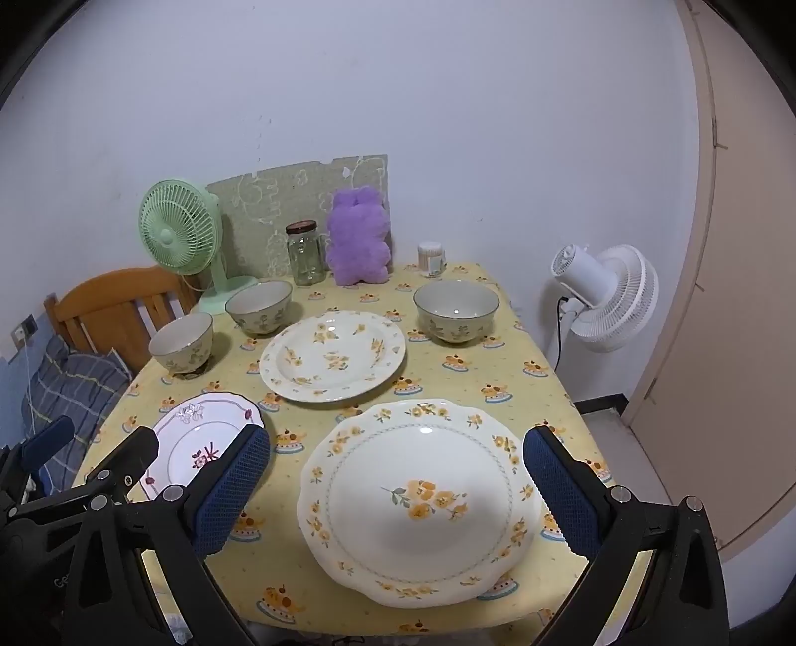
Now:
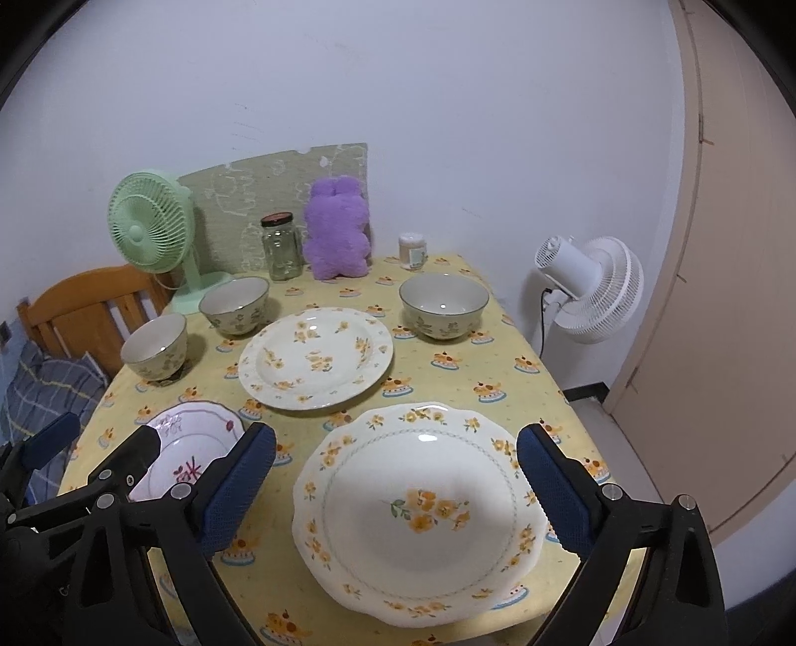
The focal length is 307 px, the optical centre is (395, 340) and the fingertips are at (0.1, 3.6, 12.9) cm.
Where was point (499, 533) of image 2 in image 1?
[493, 525]
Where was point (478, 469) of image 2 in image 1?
[478, 463]
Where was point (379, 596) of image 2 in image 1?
[371, 576]
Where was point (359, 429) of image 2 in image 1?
[367, 421]
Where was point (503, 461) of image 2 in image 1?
[502, 457]
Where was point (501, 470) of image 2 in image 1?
[500, 466]
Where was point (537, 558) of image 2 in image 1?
[528, 552]
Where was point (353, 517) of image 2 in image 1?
[355, 502]
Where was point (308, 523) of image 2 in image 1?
[312, 503]
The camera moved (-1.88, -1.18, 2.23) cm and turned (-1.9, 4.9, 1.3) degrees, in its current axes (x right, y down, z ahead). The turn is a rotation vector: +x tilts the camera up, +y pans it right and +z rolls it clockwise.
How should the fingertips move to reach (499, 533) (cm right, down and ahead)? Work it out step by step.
Same point in image 1: (493, 525)
Lens distortion: too large to triangulate
Depth ≈ 21.3 cm
Right of the camera ≈ 8.8 cm
Down from the camera ≈ 16.4 cm
From the fingertips = (right, down, depth) − fingertips = (8.8, 16.4, 21.3) − (0.1, 3.6, 12.9) = (8.7, 12.8, 8.4) cm
If I closed now, would that point be between the fingertips? no
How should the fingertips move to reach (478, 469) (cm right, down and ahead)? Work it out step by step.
Same point in image 1: (478, 463)
Lens distortion: small
Without the rotation = (478, 463) rotated by (1.9, -4.9, -1.3) degrees = (452, 448)
Parallax in x = 452 − 478 = -26 px
Pixels from centre = 452 − 395 = 57 px
Depth = (focal length × move right − pixels from centre × move ahead) ÷ parallax = (307 × (-1.88) − 57 × 2.23) ÷ (-26) = (-577.16 − 127.11) ÷ (-26) = -704.27 ÷ (-26) = 27.1 cm
Right of the camera ≈ 8.0 cm
Down from the camera ≈ 12.4 cm
From the fingertips = (right, down, depth) − fingertips = (8.0, 12.4, 27.1) − (0.1, 3.6, 12.9) = (7.9, 8.8, 14.2) cm
If I closed now, would that point be between the fingertips? no
